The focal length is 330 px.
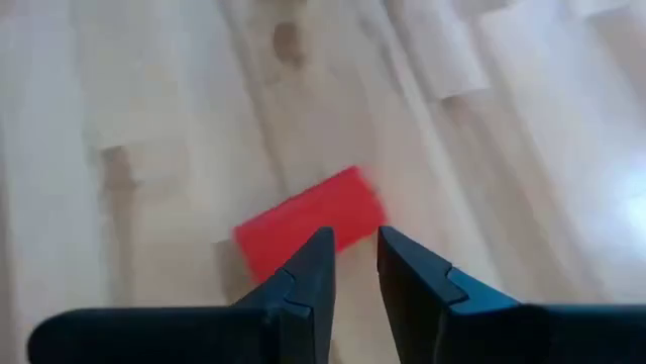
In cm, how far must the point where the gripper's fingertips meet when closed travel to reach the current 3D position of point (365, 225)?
3.4

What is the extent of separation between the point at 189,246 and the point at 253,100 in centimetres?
8.4

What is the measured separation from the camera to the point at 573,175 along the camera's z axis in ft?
0.612

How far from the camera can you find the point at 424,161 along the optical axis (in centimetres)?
18.1

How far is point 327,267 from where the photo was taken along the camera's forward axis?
0.255ft

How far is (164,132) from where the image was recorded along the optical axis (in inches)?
6.77

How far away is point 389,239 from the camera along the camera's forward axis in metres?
0.093

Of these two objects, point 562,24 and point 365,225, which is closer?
point 365,225

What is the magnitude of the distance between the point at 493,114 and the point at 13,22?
0.276m

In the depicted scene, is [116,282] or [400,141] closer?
[116,282]

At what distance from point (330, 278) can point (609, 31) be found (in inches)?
10.27

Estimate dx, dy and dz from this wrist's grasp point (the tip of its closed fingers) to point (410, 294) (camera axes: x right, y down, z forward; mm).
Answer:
(8, 7, -35)

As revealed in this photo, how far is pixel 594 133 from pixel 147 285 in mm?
260

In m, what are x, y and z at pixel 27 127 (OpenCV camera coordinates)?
(-0.155, -0.028, 0.166)

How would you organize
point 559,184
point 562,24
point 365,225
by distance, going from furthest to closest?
point 562,24, point 559,184, point 365,225

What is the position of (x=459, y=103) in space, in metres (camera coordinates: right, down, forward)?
(0.077, -0.047, 0.192)

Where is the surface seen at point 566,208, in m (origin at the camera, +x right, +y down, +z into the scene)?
(0.132, 0.014, 0.181)

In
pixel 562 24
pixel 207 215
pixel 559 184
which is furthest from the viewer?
pixel 562 24

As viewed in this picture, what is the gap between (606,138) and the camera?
0.195 metres

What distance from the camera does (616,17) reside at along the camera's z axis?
0.220 m

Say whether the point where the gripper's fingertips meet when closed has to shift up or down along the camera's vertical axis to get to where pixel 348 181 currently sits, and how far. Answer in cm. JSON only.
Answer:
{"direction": "up", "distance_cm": 1.9}

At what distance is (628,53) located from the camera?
0.213 m

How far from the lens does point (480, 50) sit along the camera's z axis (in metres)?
0.203

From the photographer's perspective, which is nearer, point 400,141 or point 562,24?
point 400,141

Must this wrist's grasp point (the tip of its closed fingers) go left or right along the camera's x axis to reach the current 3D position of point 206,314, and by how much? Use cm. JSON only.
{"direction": "left", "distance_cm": 2.4}

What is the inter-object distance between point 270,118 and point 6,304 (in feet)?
0.483
